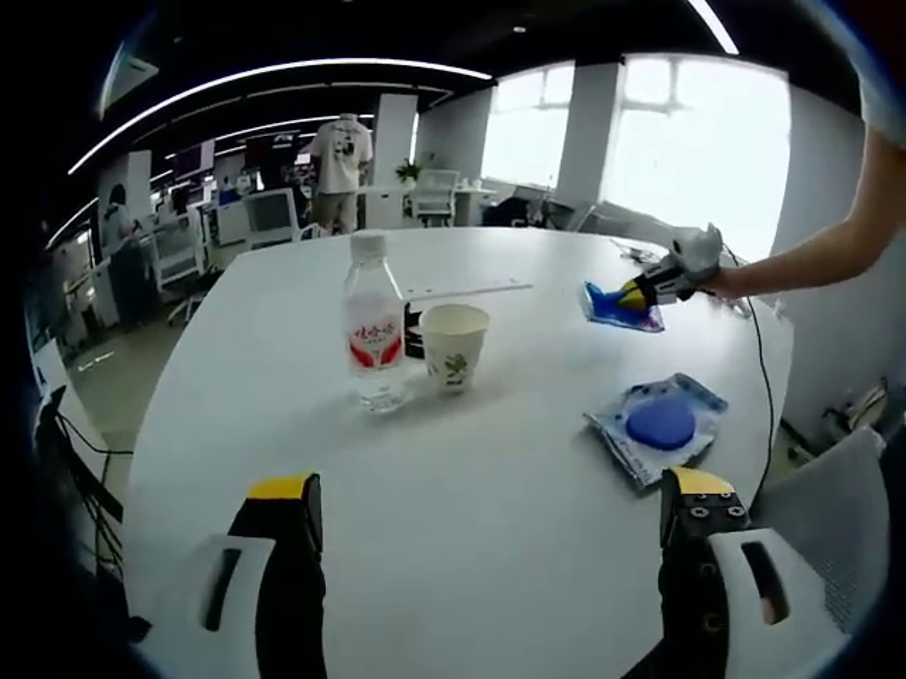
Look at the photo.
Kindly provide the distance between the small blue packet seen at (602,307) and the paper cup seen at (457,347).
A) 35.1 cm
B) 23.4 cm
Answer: B
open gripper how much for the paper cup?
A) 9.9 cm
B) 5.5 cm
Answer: B
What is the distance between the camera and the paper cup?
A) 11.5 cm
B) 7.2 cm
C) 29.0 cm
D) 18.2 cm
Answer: C
